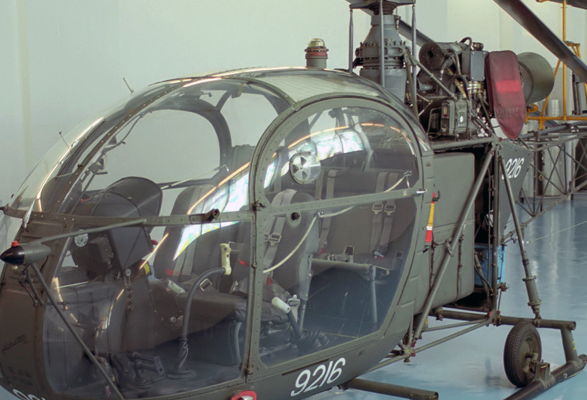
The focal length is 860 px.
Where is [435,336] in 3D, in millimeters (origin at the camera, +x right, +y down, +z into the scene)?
(919, 884, 5544)

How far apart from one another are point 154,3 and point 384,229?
4.74 metres

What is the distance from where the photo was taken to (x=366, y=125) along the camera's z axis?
11.9ft

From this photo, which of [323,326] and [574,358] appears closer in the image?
[323,326]

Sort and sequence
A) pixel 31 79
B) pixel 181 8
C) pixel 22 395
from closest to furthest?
1. pixel 22 395
2. pixel 31 79
3. pixel 181 8

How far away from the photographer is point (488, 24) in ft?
40.4

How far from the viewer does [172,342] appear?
2952mm

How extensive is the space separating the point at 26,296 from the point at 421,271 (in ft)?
5.71

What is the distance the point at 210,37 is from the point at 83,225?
563 cm

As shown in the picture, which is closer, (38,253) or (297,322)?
(38,253)

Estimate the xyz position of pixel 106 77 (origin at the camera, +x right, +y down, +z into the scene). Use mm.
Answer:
(-1535, -1001, 7009)

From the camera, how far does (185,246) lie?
2966mm

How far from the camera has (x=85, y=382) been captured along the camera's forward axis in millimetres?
2876

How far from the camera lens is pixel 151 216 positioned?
283 centimetres

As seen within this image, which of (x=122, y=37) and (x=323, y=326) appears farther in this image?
(x=122, y=37)

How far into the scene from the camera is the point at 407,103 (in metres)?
4.26

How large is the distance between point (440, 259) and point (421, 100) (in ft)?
2.93

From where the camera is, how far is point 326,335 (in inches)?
134

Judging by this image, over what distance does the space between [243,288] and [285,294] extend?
0.25 m

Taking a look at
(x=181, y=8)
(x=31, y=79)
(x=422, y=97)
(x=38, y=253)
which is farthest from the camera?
(x=181, y=8)

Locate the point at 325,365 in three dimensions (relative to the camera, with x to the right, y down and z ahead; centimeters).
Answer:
(12, 64, 331)

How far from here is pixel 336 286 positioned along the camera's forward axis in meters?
3.52

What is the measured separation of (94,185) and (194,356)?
0.71 m
